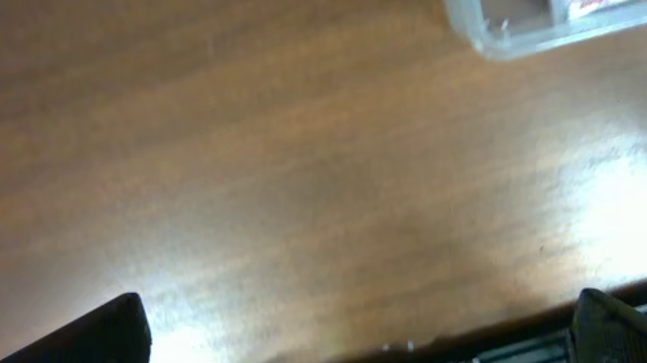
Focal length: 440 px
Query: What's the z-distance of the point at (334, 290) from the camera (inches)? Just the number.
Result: 16.0
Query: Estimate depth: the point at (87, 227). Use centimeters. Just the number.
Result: 40.1
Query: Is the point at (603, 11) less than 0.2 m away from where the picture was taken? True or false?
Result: false
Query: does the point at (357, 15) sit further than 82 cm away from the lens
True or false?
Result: false
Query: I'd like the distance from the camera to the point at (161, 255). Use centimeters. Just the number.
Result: 40.6
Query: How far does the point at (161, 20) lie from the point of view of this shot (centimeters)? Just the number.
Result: 34.3
